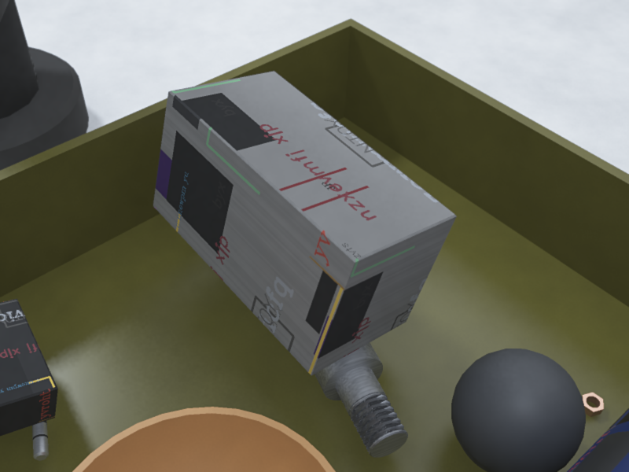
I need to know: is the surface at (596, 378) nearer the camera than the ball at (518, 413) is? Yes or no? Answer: no
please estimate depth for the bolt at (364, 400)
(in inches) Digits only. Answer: 12.7
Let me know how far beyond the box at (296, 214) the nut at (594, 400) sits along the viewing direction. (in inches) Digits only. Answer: 2.4
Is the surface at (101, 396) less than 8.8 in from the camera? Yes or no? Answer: no
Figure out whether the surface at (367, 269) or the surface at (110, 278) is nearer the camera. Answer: surface at (367, 269)
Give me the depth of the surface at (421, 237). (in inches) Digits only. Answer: 11.8
